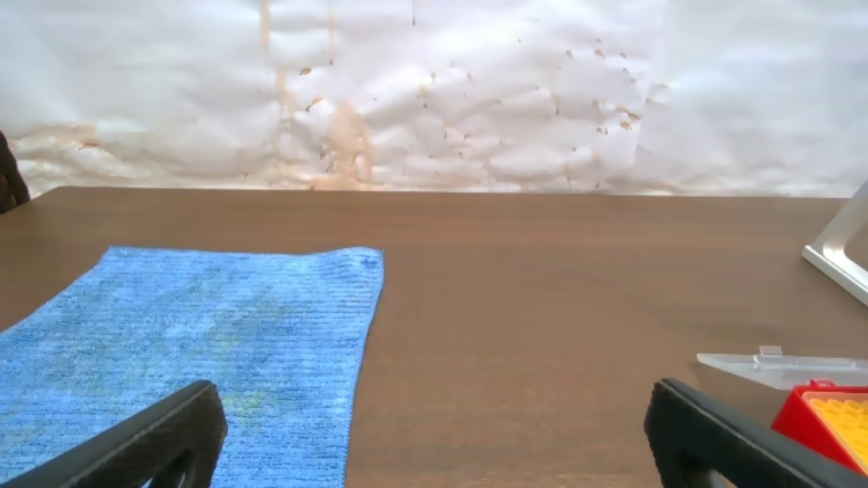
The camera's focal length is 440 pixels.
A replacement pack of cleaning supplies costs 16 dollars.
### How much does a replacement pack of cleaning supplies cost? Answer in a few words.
16 dollars

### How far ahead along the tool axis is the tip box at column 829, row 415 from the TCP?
118mm

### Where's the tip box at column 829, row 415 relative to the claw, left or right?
right

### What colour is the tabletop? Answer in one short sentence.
The tabletop is brown.

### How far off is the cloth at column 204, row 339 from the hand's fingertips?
318mm

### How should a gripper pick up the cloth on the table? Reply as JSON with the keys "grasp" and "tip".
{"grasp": "pinch an edge or corner", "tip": "close the jaws on the fabric, then lift slowly so it doesn't drag other things along"}

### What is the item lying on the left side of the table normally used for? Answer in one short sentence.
It is a cloth, normally used for wiping and cleaning surfaces.

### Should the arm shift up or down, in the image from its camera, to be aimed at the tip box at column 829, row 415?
down

